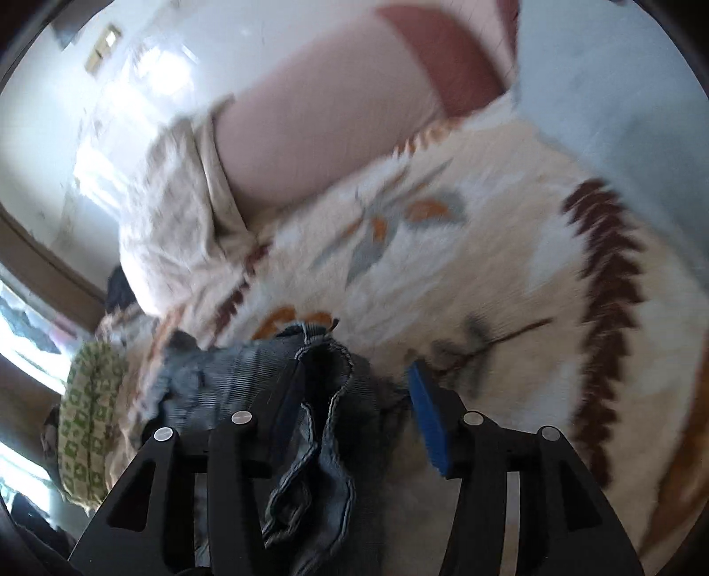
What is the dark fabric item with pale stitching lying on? The dark fabric item is lying on a cream cloth with a leaf pattern.
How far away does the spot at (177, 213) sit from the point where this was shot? Approx. 14.5 inches
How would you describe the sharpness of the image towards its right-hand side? The image is noticeably soft and blurred towards the right-hand side.
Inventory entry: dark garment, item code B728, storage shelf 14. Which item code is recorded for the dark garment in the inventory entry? B728
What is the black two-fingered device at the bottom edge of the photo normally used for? Gripping and picking up objects
